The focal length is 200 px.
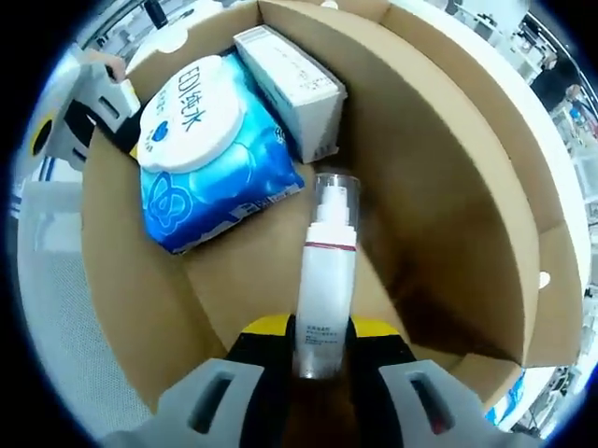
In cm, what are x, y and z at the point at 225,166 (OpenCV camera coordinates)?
(-4.1, -2.9, 8.1)

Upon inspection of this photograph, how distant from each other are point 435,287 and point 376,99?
0.10 m

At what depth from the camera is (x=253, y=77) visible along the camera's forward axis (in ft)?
0.37

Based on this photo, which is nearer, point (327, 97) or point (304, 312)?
point (327, 97)

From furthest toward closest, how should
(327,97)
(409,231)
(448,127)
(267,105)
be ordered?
(267,105) → (409,231) → (327,97) → (448,127)

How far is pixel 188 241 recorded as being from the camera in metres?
0.10

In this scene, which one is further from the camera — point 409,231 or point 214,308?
point 214,308

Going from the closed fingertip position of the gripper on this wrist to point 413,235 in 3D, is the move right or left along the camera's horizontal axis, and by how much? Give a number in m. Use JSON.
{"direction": "right", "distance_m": 0.039}

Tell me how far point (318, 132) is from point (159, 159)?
8.8cm

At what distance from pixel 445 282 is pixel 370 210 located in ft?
0.22

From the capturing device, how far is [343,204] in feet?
0.36

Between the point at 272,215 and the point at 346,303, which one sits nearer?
the point at 346,303

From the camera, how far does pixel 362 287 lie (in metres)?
0.12

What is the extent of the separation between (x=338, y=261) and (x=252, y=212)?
0.06 metres

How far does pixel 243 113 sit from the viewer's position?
0.08 m

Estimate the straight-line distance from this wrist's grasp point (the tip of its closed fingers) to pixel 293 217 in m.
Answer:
0.07

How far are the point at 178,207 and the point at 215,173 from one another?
0.03m

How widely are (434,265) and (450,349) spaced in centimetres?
5.7

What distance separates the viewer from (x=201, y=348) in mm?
93

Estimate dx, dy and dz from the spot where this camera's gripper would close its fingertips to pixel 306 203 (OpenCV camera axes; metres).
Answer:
(-0.017, -0.072, 0.002)

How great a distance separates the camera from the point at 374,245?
0.410 ft

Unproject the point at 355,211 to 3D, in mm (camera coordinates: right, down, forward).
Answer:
(23, -10, 111)

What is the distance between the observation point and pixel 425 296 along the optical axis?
0.10 metres

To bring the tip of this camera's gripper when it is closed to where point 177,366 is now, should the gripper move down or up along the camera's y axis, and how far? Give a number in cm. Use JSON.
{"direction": "down", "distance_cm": 1.8}

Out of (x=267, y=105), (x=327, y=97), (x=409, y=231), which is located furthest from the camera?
(x=267, y=105)

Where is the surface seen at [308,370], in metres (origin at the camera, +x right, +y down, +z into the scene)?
(-0.004, 0.080, 0.090)

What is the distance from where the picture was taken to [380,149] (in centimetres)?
8.3
